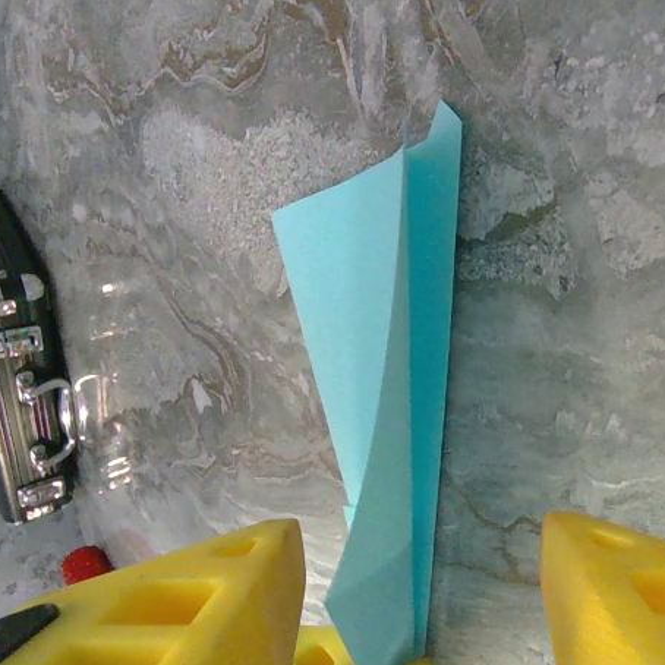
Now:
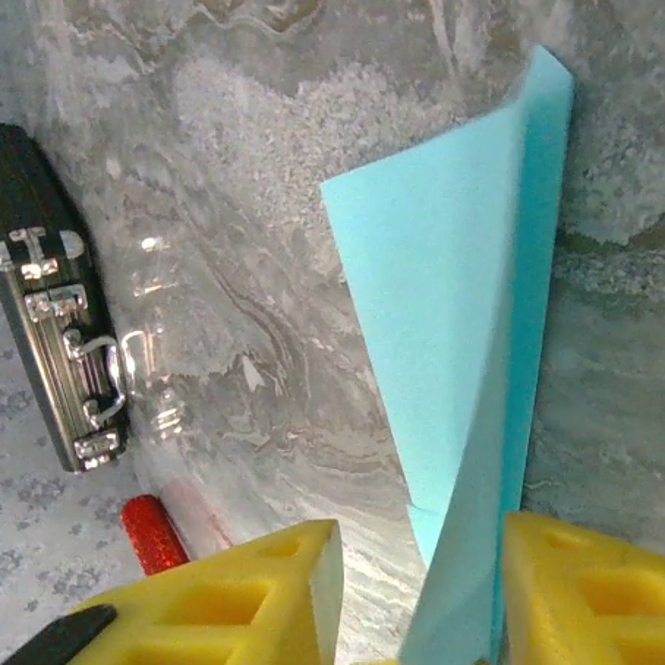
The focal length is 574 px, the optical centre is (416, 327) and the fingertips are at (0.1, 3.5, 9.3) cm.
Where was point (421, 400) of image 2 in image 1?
[344, 394]
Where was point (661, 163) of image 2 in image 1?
[501, 176]
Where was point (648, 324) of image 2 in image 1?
[503, 300]
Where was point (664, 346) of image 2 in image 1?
[514, 316]
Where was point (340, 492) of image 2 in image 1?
[278, 500]
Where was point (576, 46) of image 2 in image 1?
[442, 94]
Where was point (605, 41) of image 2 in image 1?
[460, 91]
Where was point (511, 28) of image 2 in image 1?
[400, 82]
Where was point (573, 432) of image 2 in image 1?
[459, 401]
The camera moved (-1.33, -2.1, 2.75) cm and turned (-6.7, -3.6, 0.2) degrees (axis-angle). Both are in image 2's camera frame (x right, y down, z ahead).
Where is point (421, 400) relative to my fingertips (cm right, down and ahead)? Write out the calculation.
In image 1: (344, 394)
Lens distortion: small
Corrected for the turn = (344, 394) rotated by (6.7, 3.6, -0.2) degrees = (381, 327)
Disparity in y = 327 - 400 = -73 px
Pixels from centre = 327 - 327 = 0 px
Depth = (focal length * move down - pixels from centre * move ahead) / disparity = (574 * (-2.1) - 0 * 2.75) / (-73) = (-1205.4 - 0) / (-73) = -1205.4 / (-73) = 16.5 cm
Right of the camera = (x - centre x) * depth / focal length = (421 - 416) * 16.5 / 574 = 0.1 cm
Down from the camera = (y - centre y) * depth / focal length = (400 - 327) * 16.5 / 574 = 2.1 cm
From the fingertips = (right, down, depth) - fingertips = (0.1, 2.1, 16.5) - (0.1, 3.5, 9.3) = (0.0, -1.4, 7.2) cm
Would closing now pinch that exact spot? no
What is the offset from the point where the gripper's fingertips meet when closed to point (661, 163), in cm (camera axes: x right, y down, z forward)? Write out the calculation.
In image 1: (501, 176)
Lens distortion: small
Corrected for the turn = (501, 176) rotated by (6.7, 3.6, -0.2) degrees = (542, 99)
Disparity in x = 542 - 661 = -119 px
Pixels from centre = 542 - 416 = 126 px
Depth = (focal length * move right - pixels from centre * move ahead) / disparity = (574 * (-1.33) - 126 * 2.75) / (-119) = (-763.42 - 346.5) / (-119) = -1109.92 / (-119) = 9.3 cm
Right of the camera = (x - centre x) * depth / focal length = (661 - 416) * 9.3 / 574 = 4.0 cm
Down from the camera = (y - centre y) * depth / focal length = (163 - 327) * 9.3 / 574 = -2.7 cm
From the fingertips = (right, down, depth) - fingertips = (4.0, -2.7, 9.3) - (0.1, 3.5, 9.3) = (3.9, -6.2, 0.0) cm
Would closing now pinch that exact spot? no
